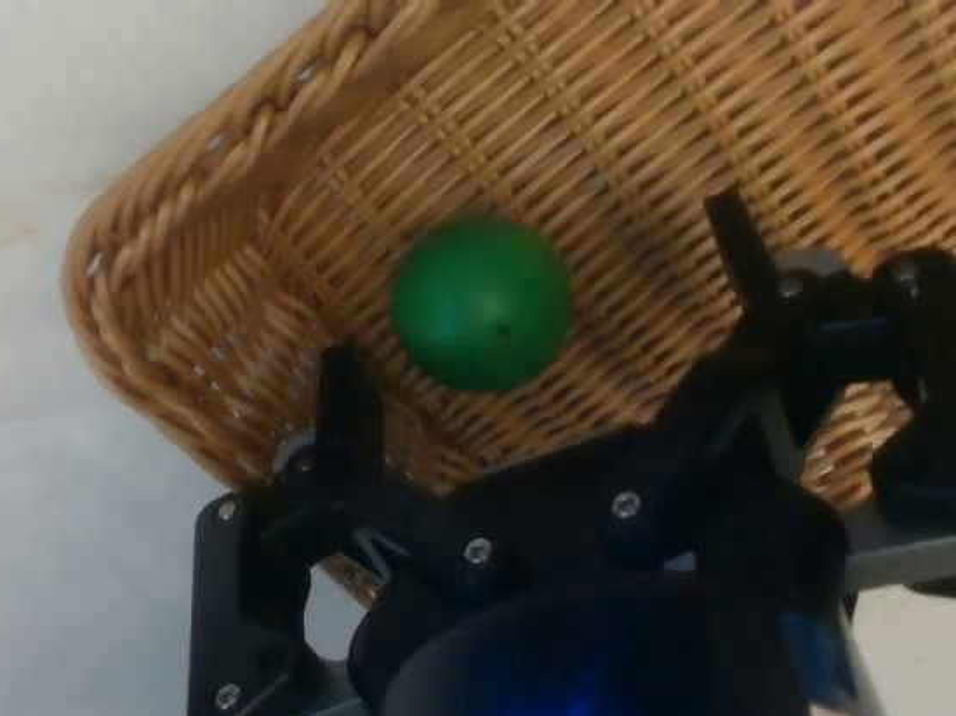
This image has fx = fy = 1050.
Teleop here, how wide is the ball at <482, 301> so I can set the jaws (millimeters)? 45 millimeters
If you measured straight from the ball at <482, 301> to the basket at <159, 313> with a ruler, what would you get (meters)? 0.076 meters
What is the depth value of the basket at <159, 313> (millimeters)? 250 millimeters
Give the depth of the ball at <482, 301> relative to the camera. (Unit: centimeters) 24.6 centimeters
